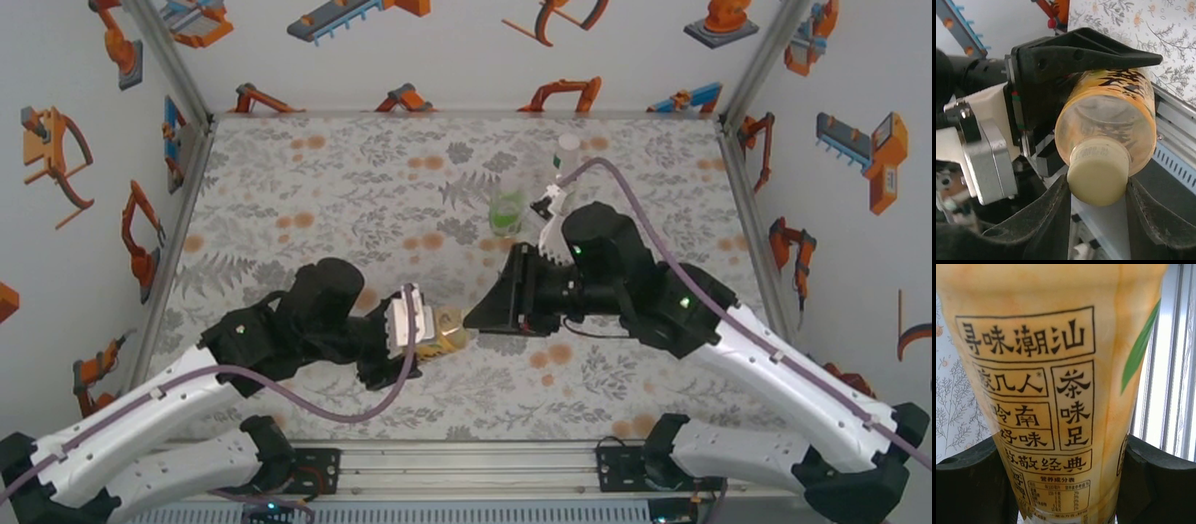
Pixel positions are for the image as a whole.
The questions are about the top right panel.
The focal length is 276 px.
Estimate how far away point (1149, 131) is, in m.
0.174
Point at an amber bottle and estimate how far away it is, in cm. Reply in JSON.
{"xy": [1105, 108], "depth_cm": 17.1}
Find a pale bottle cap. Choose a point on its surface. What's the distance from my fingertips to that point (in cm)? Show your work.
Where the fingertips would meet: at (1099, 180), depth: about 14.9 cm
Pale bottle cap: at (1097, 170), depth: about 13.7 cm
Ahead = object depth - fingertip depth = 13.7 - 14.9 = -1.2 cm
Right of the fingertips: about -0.1 cm
Down from the fingertips: about -0.6 cm
Total distance = sqrt(ahead^2 + right^2 + down^2) = sqrt((-1.2)^2 + (-0.1)^2 + (-0.6)^2) = 1.3 cm
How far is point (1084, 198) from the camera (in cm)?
14.0
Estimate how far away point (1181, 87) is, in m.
0.445
